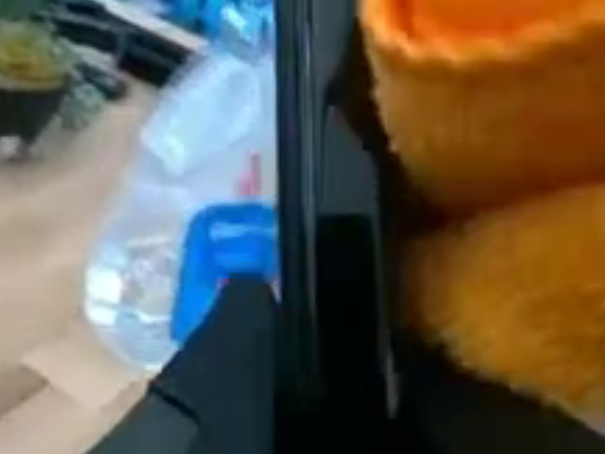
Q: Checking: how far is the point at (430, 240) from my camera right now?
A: Its depth is about 3.5 in.
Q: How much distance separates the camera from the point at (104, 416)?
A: 15.4 in from the camera.
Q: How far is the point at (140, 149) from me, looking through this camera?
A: Around 16.0 in.
